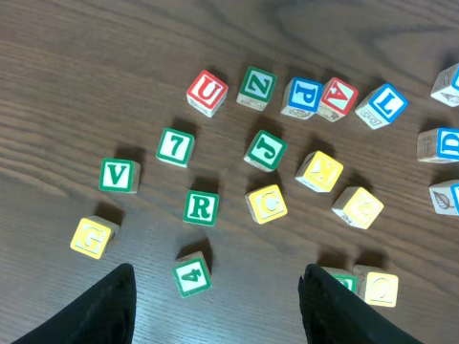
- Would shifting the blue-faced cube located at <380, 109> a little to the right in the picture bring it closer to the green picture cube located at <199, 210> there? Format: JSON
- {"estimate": "no"}
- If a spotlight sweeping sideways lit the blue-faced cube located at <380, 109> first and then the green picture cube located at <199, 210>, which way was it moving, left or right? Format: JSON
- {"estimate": "left"}
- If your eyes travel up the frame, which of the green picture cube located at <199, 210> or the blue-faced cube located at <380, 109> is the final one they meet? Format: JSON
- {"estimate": "the blue-faced cube"}
